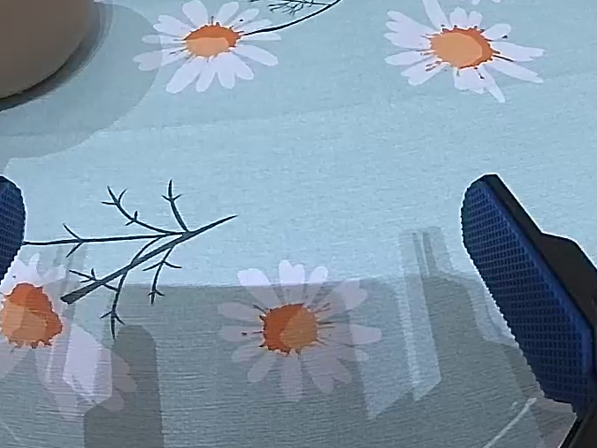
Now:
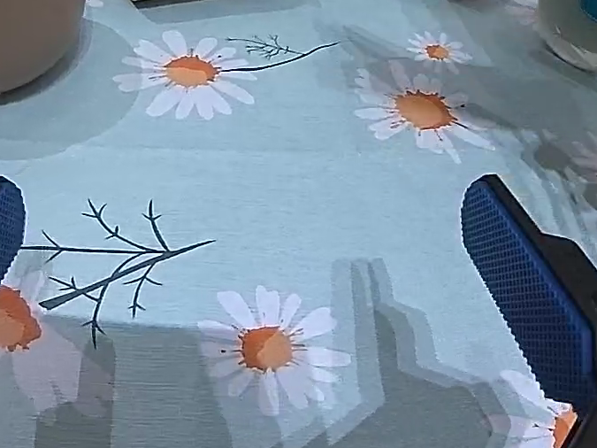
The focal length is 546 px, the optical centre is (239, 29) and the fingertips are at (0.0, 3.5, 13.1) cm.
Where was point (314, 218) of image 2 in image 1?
[345, 181]
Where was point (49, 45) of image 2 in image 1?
[63, 36]
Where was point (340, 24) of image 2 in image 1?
out of view
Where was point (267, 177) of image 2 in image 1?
[292, 141]
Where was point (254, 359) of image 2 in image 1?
[276, 340]
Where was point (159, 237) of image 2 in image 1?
[178, 218]
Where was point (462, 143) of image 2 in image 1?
[505, 79]
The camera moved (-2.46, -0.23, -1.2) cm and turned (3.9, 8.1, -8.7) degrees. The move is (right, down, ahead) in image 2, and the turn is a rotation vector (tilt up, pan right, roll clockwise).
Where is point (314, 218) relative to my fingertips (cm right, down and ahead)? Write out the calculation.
In image 1: (345, 181)
Lens distortion: small
Without the rotation = (345, 181) rotated by (-3.9, -8.1, 8.7) degrees = (241, 228)
Parallax in x = 241 − 314 = -73 px
Pixels from centre = 241 − 239 = 2 px
Depth = (focal length × move right − pixels from centre × move ahead) ÷ parallax = (546 × (-2.46) − 2 × (-1.2)) ÷ (-73) = (-1343.16 − (-2.4)) ÷ (-73) = -1340.76 ÷ (-73) = 18.4 cm
Right of the camera ≈ 2.7 cm
Down from the camera ≈ 6.7 cm
Offset = (right, down, depth) − fingertips = (2.7, 6.7, 18.4) − (0.0, 3.5, 13.1) = (2.7, 3.2, 5.3) cm
Between the fingers? no
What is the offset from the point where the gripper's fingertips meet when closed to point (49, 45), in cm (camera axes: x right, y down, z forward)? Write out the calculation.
In image 1: (63, 36)
Lens distortion: small
Without the rotation = (63, 36) rotated by (-3.9, -8.1, 8.7) degrees = (-29, 40)
Parallax in x = -29 − 49 = -78 px
Pixels from centre = -29 − 239 = -268 px
Depth = (focal length × move right − pixels from centre × move ahead) ÷ parallax = (546 × (-2.46) − (-268) × (-1.2)) ÷ (-78) = (-1343.16 − 321.6) ÷ (-78) = -1664.76 ÷ (-78) = 21.3 cm
Right of the camera ≈ -7.7 cm
Down from the camera ≈ 0.7 cm
Offset = (right, down, depth) − fingertips = (-7.7, 0.7, 21.3) − (0.0, 3.5, 13.1) = (-7.7, -2.8, 8.2) cm
Between the fingers? no
